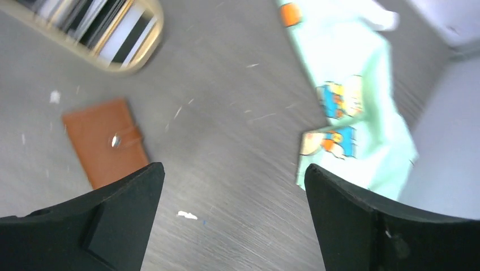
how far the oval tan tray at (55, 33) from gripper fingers approx 291 millimeters
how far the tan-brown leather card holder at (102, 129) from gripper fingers approx 236 millimeters
